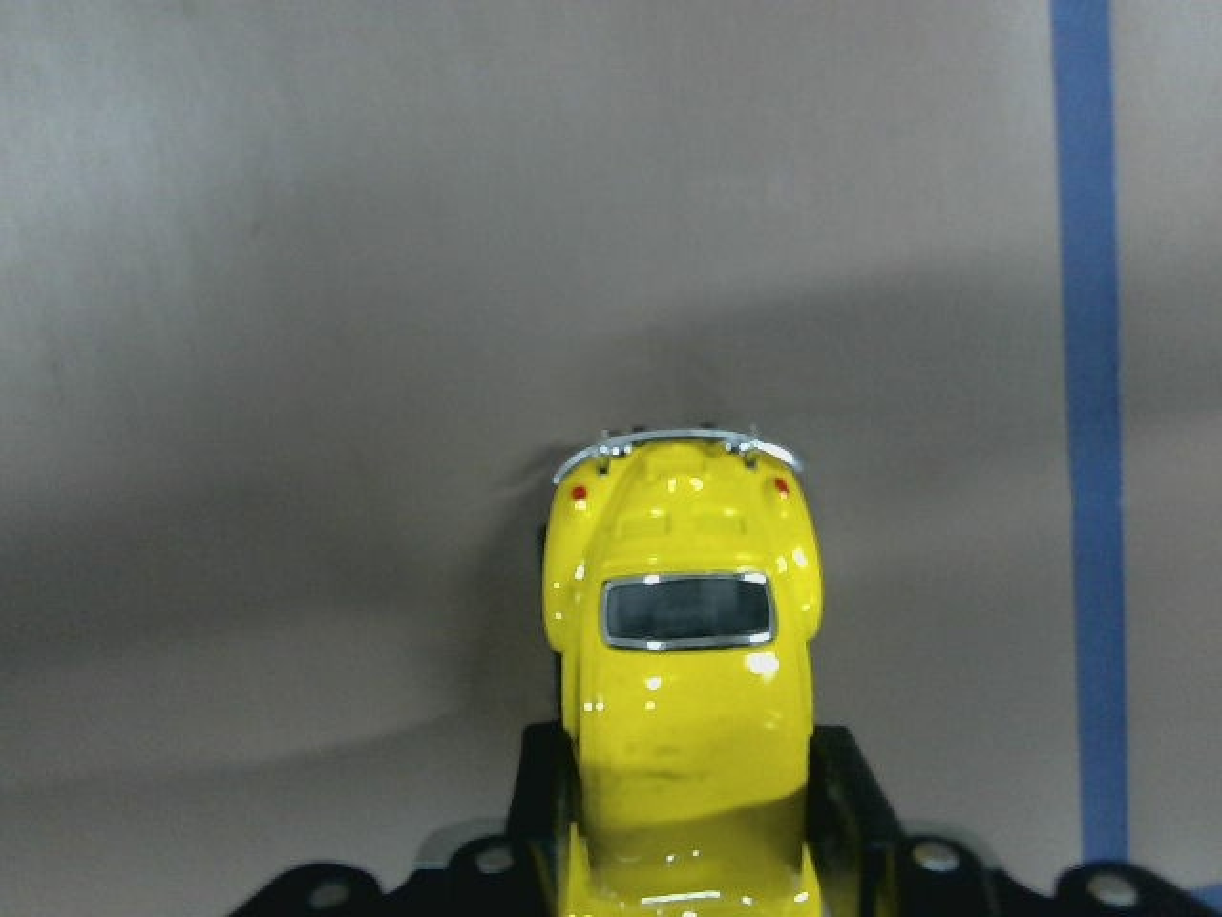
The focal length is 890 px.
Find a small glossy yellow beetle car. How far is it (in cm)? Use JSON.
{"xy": [680, 554], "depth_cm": 13.8}
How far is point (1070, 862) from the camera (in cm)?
18.8
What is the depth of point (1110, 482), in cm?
16.6
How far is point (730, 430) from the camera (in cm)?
16.0
